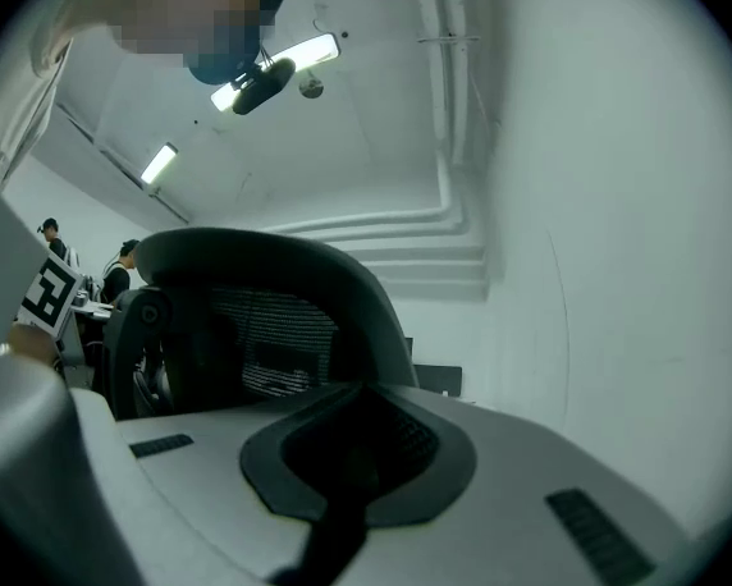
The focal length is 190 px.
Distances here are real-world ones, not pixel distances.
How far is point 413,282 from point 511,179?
112.4cm

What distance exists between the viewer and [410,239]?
161.8cm

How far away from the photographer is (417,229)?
1.37 metres

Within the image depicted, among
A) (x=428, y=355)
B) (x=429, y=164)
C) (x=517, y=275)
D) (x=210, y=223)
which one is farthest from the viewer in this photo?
(x=210, y=223)

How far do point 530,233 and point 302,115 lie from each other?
96.12 inches

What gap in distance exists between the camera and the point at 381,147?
6.377 feet

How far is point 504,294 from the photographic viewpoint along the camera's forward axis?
1.25 metres

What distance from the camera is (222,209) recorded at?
2948 millimetres

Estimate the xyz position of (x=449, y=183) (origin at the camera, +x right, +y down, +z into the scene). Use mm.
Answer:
(654, -845, 1316)

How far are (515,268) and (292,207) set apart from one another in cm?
257.1

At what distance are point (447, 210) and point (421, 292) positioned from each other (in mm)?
733

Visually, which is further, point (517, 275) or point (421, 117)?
point (421, 117)

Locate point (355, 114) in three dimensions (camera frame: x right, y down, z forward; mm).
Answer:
(-104, -1910, 1621)

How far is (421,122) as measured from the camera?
161.2 centimetres

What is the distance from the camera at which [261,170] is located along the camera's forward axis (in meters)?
2.28

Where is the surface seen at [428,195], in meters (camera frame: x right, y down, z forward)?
(0.680, -1.063, 1.922)

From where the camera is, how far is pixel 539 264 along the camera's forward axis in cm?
84.7

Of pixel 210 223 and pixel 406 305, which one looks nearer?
pixel 406 305

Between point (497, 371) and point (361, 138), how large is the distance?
2.64 metres

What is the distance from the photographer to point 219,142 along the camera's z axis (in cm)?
182.5

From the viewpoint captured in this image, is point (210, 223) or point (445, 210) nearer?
point (445, 210)

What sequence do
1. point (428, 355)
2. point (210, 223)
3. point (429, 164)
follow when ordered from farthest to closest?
point (210, 223) → point (429, 164) → point (428, 355)

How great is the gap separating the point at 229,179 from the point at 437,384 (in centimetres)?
381.4
